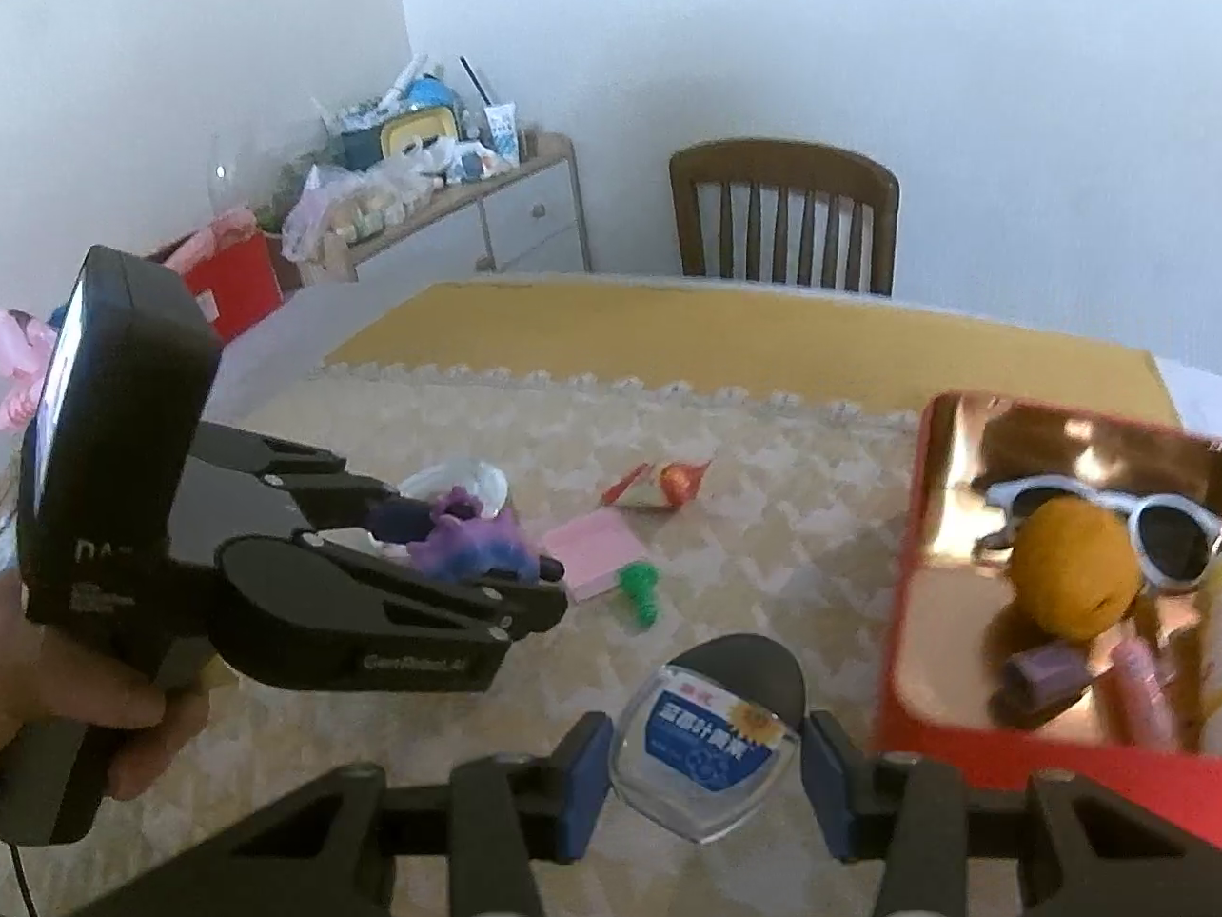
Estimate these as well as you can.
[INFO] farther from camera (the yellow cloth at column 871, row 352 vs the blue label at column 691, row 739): The yellow cloth
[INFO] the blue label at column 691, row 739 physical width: 0.5in
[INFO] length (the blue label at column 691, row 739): 0.9in
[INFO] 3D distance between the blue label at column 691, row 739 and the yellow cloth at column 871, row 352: 14.9in
